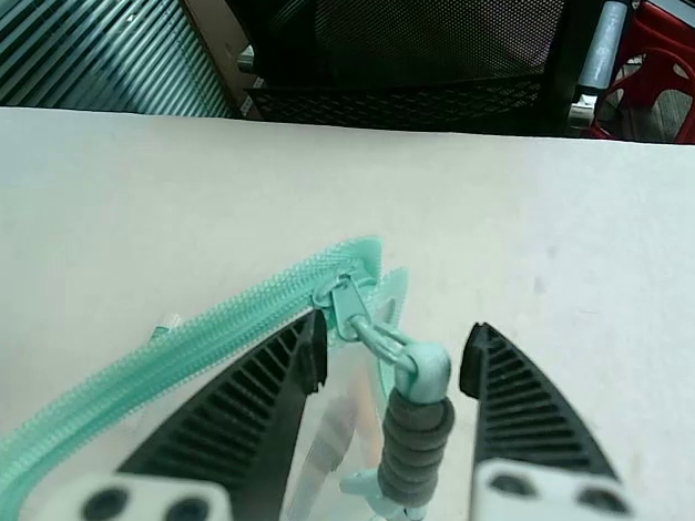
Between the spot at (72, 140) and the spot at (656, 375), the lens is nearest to the spot at (656, 375).
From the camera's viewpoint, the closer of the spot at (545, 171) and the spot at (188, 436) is the spot at (188, 436).
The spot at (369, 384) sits 12 inches from the camera.
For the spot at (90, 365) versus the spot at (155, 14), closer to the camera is the spot at (90, 365).
